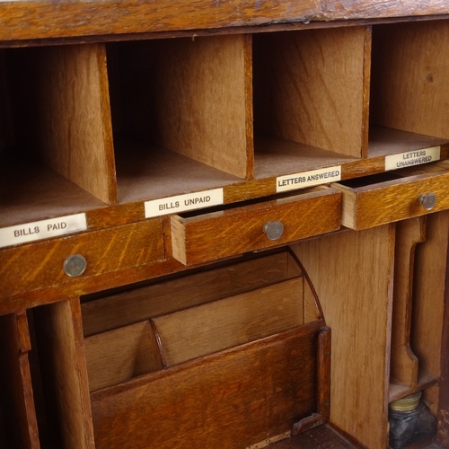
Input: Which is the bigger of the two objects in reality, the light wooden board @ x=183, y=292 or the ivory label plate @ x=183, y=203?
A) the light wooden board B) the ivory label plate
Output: A
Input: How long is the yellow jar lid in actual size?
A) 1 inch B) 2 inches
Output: A
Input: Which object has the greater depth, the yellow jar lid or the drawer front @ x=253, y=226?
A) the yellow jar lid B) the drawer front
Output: A
